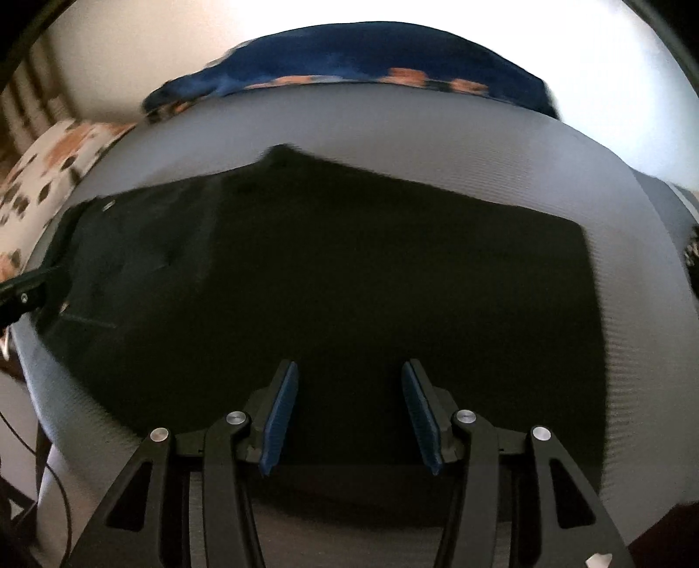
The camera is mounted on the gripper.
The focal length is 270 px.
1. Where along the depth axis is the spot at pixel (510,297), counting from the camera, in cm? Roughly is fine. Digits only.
13
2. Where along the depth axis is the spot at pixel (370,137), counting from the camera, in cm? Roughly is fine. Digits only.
24
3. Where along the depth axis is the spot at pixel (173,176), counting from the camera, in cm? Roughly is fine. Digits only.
25
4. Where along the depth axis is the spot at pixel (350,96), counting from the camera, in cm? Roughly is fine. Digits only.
30
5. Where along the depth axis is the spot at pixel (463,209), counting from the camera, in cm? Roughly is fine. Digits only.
17
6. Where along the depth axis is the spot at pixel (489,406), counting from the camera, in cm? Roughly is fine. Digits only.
11
